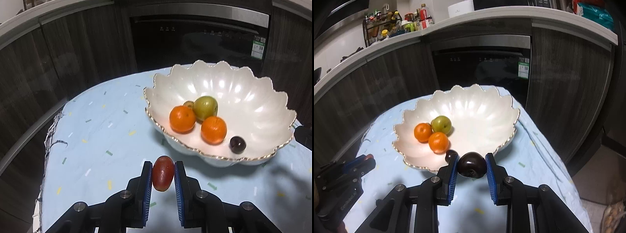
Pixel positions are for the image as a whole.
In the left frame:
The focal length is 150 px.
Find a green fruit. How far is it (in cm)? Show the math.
Location: (206, 108)
Edges: (194, 113), (217, 102)
Apparent size = sqrt((217 - 194)**2 + (113 - 102)**2) = 25 px
True size ~ 4.6 cm
Depth = focal length * true size / apparent size = 150 * 4.6 / 25 = 27.6 cm
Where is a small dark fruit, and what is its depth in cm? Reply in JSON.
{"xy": [238, 144], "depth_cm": 21.2}
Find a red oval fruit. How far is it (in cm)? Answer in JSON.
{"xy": [162, 176], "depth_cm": 10.9}
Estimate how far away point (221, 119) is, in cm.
23.3
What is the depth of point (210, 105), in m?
0.251
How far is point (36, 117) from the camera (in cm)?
40.4
